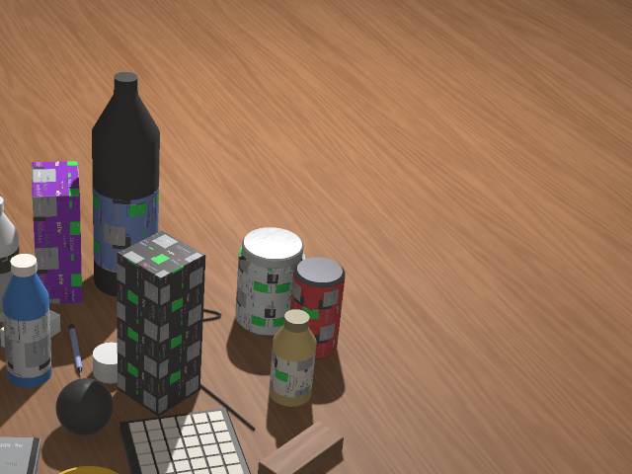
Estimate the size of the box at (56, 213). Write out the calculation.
Actual span ≈ 18.9 cm
Edges: (55, 162), (59, 302)
Apparent span = sqrt((59 - 55)^2 + (302 - 162)^2) = 140 px
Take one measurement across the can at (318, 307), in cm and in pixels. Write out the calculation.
Actual span ≈ 6.4 cm
Edges: (290, 305), (340, 310)
Apparent span = sqrt((340 - 290)^2 + (310 - 305)^2) = 50 px
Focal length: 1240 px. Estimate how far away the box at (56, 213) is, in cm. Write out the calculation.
Distance from the camera = focal length * actual span / apparent span = 1240 * 18.9 / 140 = 167.4 cm
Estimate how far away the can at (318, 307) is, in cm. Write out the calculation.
Distance from the camera = focal length * actual span / apparent span = 1240 * 6.4 / 50 = 158.7 cm
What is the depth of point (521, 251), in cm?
188.2
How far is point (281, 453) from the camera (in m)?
1.42
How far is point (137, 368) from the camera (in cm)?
148.2
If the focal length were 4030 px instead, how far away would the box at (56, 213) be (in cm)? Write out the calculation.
Distance from the camera = focal length * actual span / apparent span = 4030 * 18.9 / 140 = 544.0 cm
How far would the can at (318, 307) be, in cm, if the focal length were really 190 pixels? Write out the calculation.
Distance from the camera = focal length * actual span / apparent span = 190 * 6.4 / 50 = 24.3 cm
